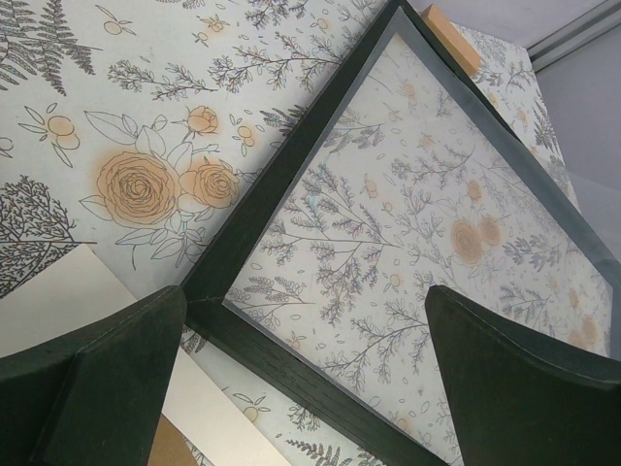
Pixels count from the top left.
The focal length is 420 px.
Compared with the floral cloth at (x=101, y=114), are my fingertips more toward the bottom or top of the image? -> The fingertips are nearer the bottom of the image than the floral cloth at (x=101, y=114).
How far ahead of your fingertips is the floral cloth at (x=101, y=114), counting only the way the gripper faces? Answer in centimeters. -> Around 9.8 cm forward.
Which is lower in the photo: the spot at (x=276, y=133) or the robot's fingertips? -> The robot's fingertips are lower in the photo.
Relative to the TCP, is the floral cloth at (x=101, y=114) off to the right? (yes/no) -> no
